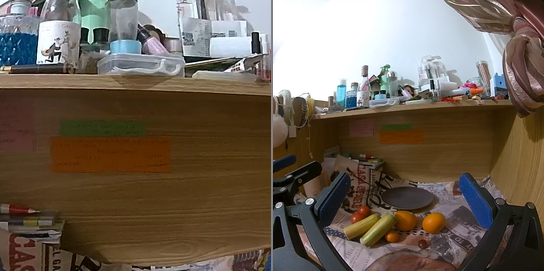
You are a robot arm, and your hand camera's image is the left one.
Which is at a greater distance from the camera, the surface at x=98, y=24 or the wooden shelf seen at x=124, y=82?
surface at x=98, y=24
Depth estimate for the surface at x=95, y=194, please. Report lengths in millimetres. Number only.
548
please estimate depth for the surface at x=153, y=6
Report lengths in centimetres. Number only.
56
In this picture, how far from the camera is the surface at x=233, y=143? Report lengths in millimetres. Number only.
578
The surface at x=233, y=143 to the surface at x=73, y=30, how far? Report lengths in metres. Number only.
0.37
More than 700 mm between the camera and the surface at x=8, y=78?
no
